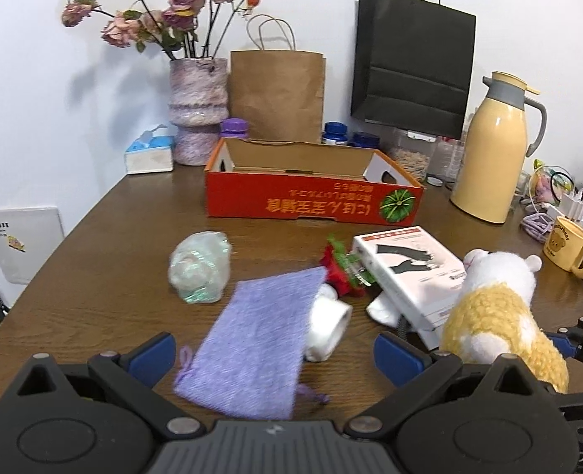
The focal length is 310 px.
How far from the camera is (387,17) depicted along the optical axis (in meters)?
0.522

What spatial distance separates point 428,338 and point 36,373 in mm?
264

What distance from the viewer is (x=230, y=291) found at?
30.9 cm

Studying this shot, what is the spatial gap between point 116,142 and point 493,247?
89.1 centimetres

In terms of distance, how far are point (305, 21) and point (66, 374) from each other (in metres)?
0.774

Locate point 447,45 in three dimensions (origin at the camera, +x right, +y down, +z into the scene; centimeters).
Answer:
(35.4, -43.6, 54.0)

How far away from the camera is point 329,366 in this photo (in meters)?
0.240

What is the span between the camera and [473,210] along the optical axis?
56.6 centimetres

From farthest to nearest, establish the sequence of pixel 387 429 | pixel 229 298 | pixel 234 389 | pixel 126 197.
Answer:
pixel 126 197 → pixel 229 298 → pixel 234 389 → pixel 387 429

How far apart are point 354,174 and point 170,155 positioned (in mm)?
392

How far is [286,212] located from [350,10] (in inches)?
21.65

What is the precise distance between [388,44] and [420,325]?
0.583 meters

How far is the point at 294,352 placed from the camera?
206mm

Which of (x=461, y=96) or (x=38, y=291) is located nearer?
(x=38, y=291)

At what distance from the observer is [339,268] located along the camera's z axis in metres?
0.306

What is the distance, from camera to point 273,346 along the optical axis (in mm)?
221

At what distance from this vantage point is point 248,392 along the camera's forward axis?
19.9cm

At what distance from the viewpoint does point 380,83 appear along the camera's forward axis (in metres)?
0.589

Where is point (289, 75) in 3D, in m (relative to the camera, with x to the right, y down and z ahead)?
(0.000, -0.348, 0.606)

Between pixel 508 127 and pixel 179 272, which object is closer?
pixel 179 272

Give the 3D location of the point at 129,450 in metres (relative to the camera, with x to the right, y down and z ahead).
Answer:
(-0.030, 0.040, 0.042)

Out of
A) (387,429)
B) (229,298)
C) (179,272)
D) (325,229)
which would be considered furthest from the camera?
(325,229)

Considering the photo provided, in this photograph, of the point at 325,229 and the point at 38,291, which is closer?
the point at 38,291
